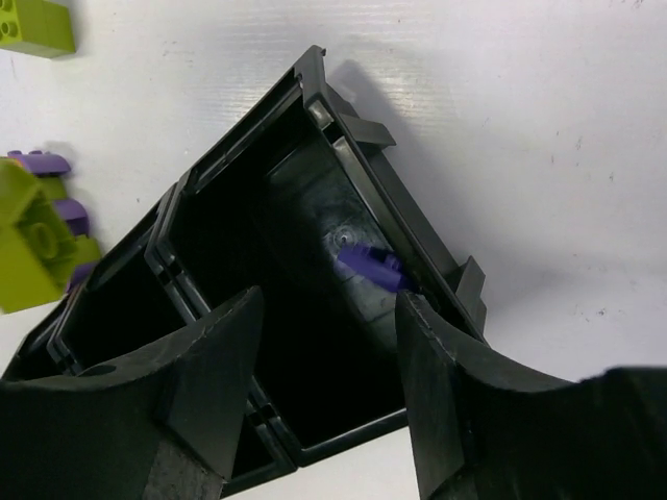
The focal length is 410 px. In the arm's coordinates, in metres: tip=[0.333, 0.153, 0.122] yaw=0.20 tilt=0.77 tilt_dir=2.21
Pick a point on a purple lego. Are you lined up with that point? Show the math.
Purple lego: pixel (386, 271)
Spot straight below the gripper: (403, 247)
Gap right in the picture ≈ 0.012 m, after correcting for the viewing angle (in raw pixels, the point is left of the landing spot)
Gap up in the picture ≈ 0.003 m
Picture right, in the arm's axes = (cos(yaw), sin(yaw)) = (cos(0.20), sin(0.20)) = (0.980, 0.199)
Picture up, in the arm's axes = (-sin(yaw), cos(yaw)) = (-0.199, 0.980)
Move = gap right · picture right + gap up · picture up = 0.012 · (0.980, 0.199) + 0.003 · (-0.199, 0.980) = (0.011, 0.005) m
New position = tip + move = (0.333, 0.153) + (0.011, 0.005) = (0.344, 0.158) m
Distance to move = √(0.011² + 0.005²) = 0.012 m
Lined up (within 0.02 m)? 0.012 < 0.02, so yes
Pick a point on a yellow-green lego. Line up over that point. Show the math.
Yellow-green lego: pixel (35, 26)
Spot straight below the gripper: (403, 247)
Gap right in the picture ≈ -0.252 m
Gap up in the picture ≈ 0.144 m
Picture right, in the arm's axes = (cos(yaw), sin(yaw)) = (cos(0.20), sin(0.20)) = (0.980, 0.199)
Picture up, in the arm's axes = (-sin(yaw), cos(yaw)) = (-0.199, 0.980)
Move = gap right · picture right + gap up · picture up = -0.252 · (0.980, 0.199) + 0.144 · (-0.199, 0.980) = (-0.276, 0.091) m
New position = tip + move = (0.333, 0.153) + (-0.276, 0.091) = (0.057, 0.244) m
Distance to move = √((-0.276)² + 0.091²) = 0.291 m
Lined up before the move (within 0.02 m)? 0.291 ≥ 0.02, so no
